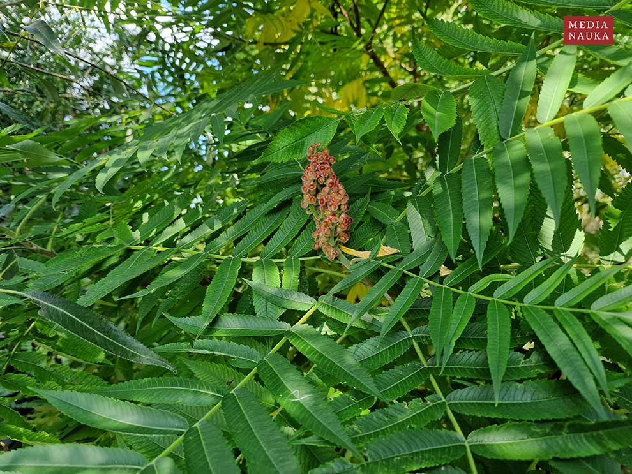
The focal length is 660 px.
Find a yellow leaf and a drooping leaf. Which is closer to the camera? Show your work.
Yellow leaf: pixel (368, 254), depth ≈ 61.0 cm
Drooping leaf: pixel (114, 413), depth ≈ 45.4 cm
Compare the depths: 45.4 < 61.0
Answer: drooping leaf
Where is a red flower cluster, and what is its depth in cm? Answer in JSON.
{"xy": [325, 201], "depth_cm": 61.0}
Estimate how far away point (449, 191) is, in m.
0.571
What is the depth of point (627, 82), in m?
0.515
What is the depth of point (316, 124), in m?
0.626
